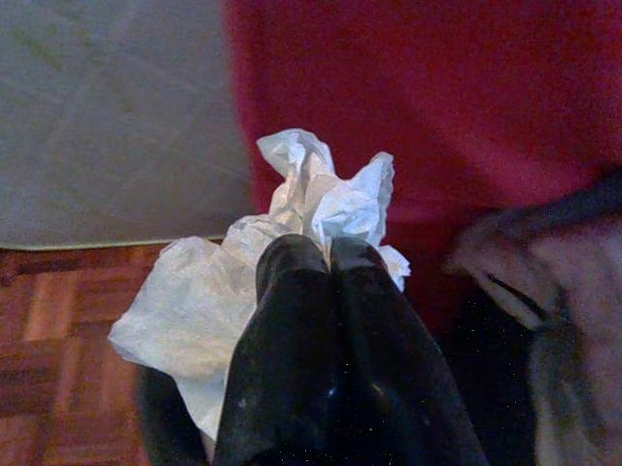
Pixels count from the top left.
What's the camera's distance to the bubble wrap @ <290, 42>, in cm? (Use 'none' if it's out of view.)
none

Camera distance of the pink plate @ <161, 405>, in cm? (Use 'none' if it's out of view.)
none

Tell me the distance from the viewpoint to the crumpled white tissue @ <243, 263>. In cm, please. (Use 'none' if it's out of view.)
11.2 cm.

What's the range from the camera to the surface at <213, 147>, in cm?
49.8 cm.

